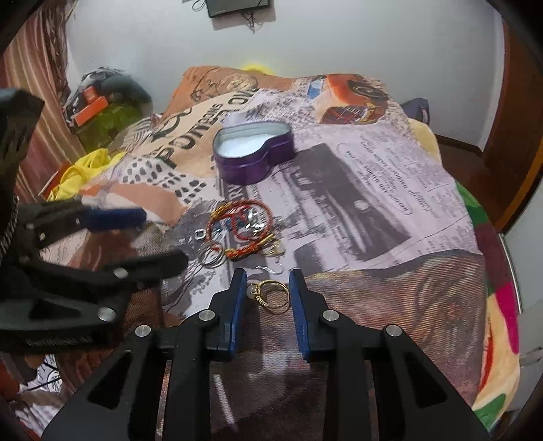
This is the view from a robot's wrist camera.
Of the spot at 270,114 and the point near 252,155, is the latter farther from the camera?
No.
I need the actual distance from the spot at 340,207 to the newspaper-print blanket near 373,210, not the on-screen one. Tell me briefly.
Approximately 3.0 cm.
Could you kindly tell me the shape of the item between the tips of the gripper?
It is shaped like a small ring or loop.
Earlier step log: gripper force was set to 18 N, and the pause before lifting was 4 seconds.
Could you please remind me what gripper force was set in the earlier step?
The gripper force was set to 18 N.
depth from camera for the newspaper-print blanket near 373,210
Tell me briefly.
That's 16.1 cm.
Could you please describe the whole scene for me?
A black gripper reaches in over a bed or similar surface covered with a black, grey and white printed blanket. On the blanket are a purple container with a pale inside and a small pile of jewellery-like items in red, orange and silver tones. Other colourful fabrics lie around the edges, with a pale wall behind.
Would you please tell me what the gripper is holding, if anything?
A small gold-coloured ring-shaped item.
